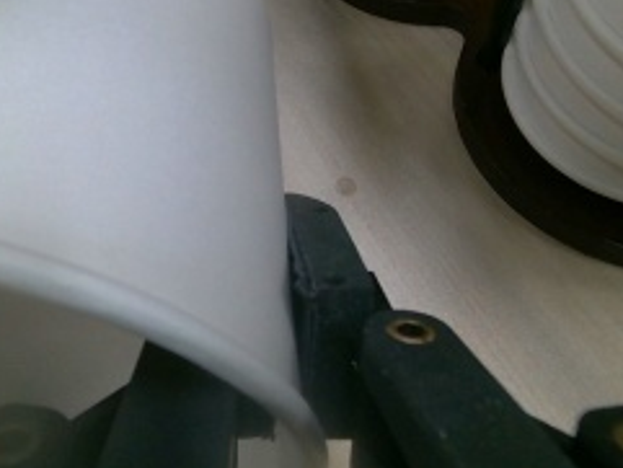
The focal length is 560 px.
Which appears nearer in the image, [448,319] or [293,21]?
[448,319]

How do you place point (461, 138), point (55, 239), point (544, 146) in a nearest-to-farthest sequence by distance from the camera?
1. point (55, 239)
2. point (544, 146)
3. point (461, 138)

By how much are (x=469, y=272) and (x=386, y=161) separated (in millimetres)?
42

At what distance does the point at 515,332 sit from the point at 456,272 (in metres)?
0.022

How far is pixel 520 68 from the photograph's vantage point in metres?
0.159

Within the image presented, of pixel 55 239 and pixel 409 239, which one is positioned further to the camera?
pixel 409 239

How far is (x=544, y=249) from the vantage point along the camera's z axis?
0.172 metres

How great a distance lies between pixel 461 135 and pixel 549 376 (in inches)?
2.88

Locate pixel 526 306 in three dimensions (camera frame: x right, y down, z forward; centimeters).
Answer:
(5.8, 2.0, 16.6)

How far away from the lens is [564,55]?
0.461ft

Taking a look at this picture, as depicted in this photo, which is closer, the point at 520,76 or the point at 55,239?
the point at 55,239

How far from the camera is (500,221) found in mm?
175

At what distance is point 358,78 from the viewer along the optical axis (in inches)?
7.64

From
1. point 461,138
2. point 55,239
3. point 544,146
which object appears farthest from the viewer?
point 461,138

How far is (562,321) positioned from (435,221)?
0.042m

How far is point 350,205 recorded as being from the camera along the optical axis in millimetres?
178

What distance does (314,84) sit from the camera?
0.194m

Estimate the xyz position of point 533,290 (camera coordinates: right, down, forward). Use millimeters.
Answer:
(60, 15, 168)

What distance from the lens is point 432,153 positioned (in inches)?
7.22

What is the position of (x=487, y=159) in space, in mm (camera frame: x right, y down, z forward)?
(50, -22, 173)

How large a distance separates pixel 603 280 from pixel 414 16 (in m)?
0.103

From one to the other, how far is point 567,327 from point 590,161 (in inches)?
1.76

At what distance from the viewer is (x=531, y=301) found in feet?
0.547
